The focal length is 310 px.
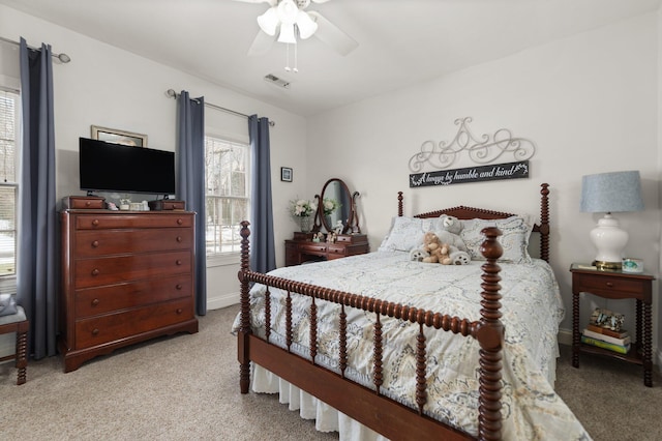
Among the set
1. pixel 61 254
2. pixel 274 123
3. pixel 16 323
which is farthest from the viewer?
pixel 274 123

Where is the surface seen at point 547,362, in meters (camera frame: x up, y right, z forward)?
(-0.69, 1.05, 1.48)

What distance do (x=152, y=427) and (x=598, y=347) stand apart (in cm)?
304

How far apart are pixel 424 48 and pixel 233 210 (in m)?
2.88

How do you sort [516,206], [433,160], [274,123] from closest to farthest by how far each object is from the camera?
1. [516,206]
2. [433,160]
3. [274,123]

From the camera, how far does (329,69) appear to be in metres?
3.36

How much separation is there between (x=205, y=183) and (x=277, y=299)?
2.30 meters

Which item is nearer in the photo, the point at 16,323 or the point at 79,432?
the point at 79,432

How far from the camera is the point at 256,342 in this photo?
75.7 inches

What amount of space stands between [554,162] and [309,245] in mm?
2865

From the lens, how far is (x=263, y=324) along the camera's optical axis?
1.93 metres

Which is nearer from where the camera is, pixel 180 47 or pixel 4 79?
pixel 4 79

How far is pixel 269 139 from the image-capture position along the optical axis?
4.29m

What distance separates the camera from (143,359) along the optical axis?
2.47m

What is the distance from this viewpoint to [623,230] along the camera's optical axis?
2418 millimetres

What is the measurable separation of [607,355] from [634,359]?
0.14 m

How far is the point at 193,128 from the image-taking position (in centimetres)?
347

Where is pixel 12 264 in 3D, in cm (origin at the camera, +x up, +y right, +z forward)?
(-36, -259, 250)

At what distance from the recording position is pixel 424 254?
8.55ft

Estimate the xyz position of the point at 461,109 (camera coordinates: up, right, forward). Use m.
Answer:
(1.21, 1.43, 3.35)

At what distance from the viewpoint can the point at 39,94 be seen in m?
2.44

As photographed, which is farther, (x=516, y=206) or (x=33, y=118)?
(x=516, y=206)

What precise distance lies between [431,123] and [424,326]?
2.91 meters
